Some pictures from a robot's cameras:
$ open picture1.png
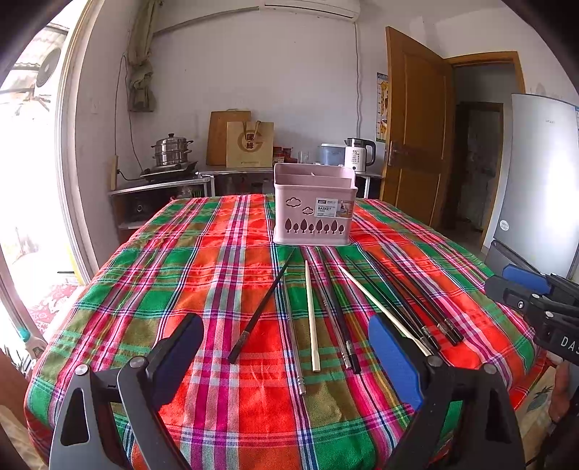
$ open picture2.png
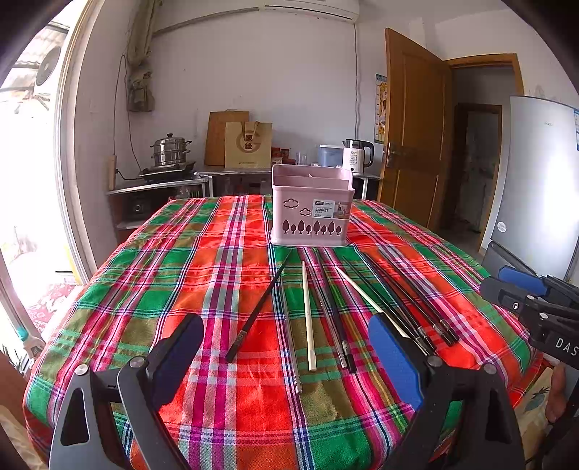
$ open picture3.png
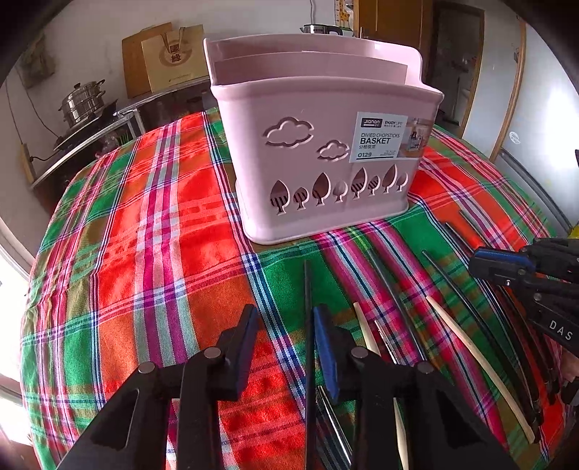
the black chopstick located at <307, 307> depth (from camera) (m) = 0.124
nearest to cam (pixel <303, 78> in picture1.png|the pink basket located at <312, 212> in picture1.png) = pink basket located at <312, 212> in picture1.png
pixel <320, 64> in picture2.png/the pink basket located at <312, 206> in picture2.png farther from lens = pixel <320, 64> in picture2.png
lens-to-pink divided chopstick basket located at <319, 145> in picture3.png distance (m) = 0.110
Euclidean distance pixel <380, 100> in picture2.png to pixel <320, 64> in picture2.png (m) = 0.615
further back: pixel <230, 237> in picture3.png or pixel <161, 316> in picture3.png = pixel <230, 237> in picture3.png
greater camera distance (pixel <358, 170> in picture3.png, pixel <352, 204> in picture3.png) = pixel <352, 204> in picture3.png
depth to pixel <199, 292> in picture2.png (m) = 0.270
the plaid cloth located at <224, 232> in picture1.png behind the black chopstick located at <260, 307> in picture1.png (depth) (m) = 0.190
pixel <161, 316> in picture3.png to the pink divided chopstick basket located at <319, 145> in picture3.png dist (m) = 0.140
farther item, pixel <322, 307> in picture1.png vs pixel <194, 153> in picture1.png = pixel <194, 153> in picture1.png
